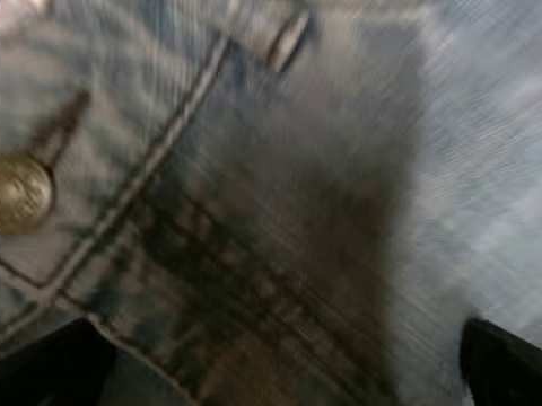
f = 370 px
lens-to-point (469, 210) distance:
9.5 centimetres
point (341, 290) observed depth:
9.9 centimetres
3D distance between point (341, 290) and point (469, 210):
4.1 centimetres
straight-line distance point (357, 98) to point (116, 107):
6.1 centimetres
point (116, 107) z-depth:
9.5 centimetres
